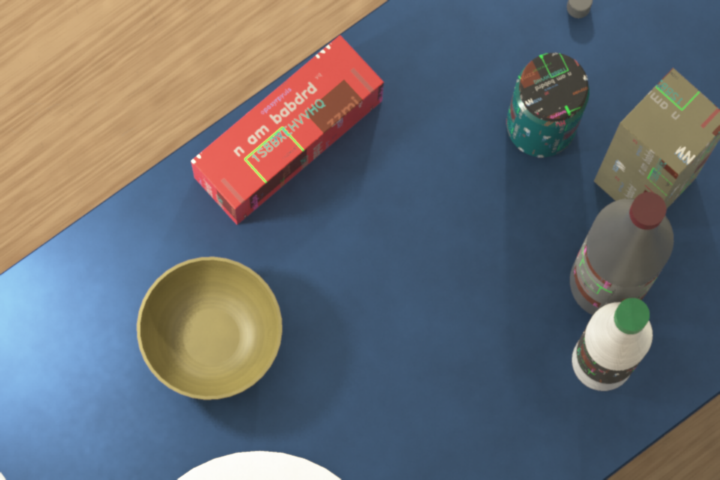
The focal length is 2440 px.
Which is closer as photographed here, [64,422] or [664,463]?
[64,422]

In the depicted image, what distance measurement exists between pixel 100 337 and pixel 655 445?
89.1 centimetres

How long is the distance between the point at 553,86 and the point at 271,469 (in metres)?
0.455

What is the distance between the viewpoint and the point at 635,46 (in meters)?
2.462

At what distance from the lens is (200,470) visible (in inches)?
92.00

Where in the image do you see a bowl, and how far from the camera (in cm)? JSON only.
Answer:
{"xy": [209, 328], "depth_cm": 238.5}

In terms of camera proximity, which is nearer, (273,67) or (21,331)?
(21,331)

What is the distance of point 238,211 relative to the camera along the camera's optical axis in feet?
7.769

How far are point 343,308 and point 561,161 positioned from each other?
0.868 ft

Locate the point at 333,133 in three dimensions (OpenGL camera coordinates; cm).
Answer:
(-2.6, 10.5, -239.8)

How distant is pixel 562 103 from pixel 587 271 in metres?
0.161

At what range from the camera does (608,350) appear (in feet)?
7.322

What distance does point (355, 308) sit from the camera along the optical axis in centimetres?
239.6

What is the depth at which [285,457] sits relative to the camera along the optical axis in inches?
92.15

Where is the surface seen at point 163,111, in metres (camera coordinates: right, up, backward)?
(-0.250, 0.163, -3.091)

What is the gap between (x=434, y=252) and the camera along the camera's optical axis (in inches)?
94.90

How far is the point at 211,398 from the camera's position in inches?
91.45

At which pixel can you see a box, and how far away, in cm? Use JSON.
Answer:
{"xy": [288, 130], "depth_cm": 236.7}
